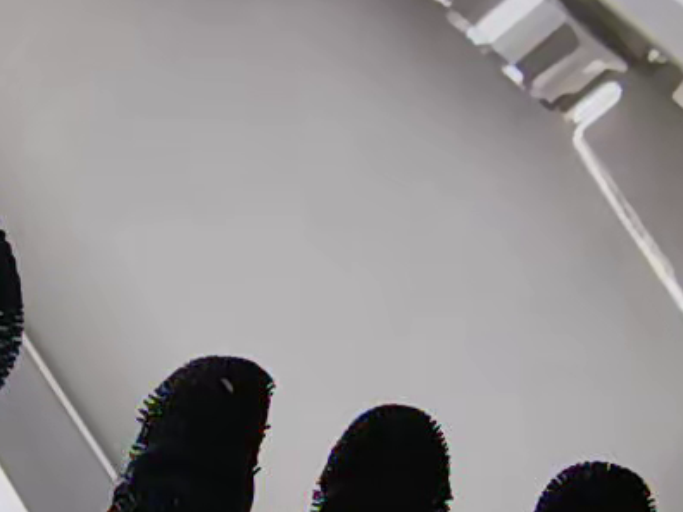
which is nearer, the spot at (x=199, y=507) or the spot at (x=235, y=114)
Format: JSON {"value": "spot at (x=199, y=507)"}
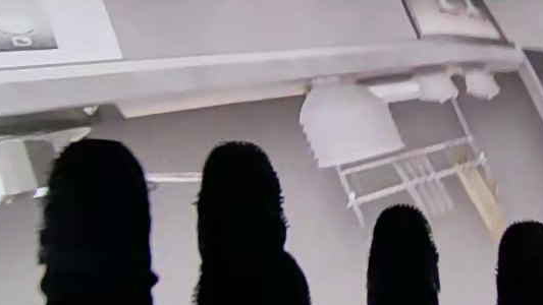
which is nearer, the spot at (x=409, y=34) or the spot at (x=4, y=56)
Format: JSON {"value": "spot at (x=4, y=56)"}
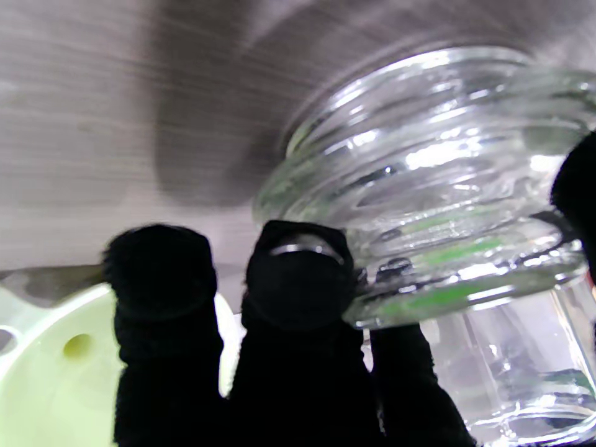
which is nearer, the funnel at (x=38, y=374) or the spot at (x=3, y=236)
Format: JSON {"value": "spot at (x=3, y=236)"}
